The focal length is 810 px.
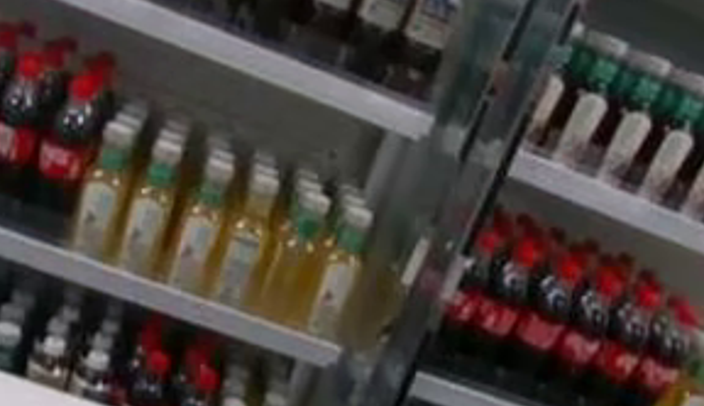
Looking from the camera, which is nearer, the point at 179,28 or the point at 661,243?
the point at 179,28

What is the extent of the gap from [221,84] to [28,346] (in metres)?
0.55

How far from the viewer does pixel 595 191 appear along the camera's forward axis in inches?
47.90

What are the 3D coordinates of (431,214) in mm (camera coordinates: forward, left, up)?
(1083, -100, -18)

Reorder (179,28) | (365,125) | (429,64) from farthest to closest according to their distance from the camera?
(365,125) → (429,64) → (179,28)

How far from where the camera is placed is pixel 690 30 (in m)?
1.51

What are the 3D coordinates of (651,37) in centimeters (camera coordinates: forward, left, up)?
(152.0, -51.6, 28.1)

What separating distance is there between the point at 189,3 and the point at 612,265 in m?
0.83

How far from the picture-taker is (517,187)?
1512mm

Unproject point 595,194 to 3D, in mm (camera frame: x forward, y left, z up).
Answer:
(1219, -345, 8)

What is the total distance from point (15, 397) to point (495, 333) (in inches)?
31.91

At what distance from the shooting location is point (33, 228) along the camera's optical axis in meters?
1.09

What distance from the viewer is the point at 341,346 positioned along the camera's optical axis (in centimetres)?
117.3

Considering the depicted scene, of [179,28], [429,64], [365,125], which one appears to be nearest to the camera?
[179,28]

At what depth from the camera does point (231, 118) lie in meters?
1.42

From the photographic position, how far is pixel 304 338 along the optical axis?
115.6 centimetres

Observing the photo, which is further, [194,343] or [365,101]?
[194,343]

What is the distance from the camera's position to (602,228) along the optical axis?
1567 millimetres

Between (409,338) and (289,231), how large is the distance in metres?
0.23

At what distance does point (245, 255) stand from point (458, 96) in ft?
1.18

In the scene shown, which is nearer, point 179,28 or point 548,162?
point 179,28

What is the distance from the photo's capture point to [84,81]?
1121 millimetres

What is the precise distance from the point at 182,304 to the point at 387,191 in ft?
1.12
